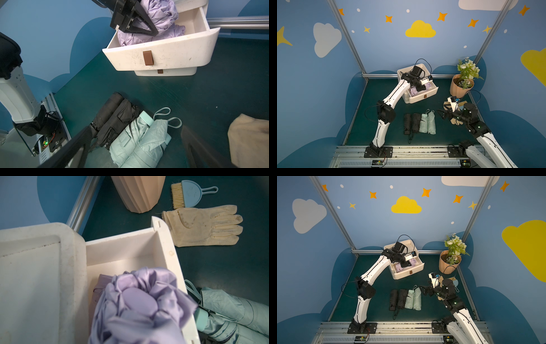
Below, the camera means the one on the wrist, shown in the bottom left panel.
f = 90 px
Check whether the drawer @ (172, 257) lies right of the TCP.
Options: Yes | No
Yes

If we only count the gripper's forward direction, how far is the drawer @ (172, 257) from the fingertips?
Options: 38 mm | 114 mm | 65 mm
38 mm

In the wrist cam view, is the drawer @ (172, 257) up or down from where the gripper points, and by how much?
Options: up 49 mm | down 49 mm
up 49 mm

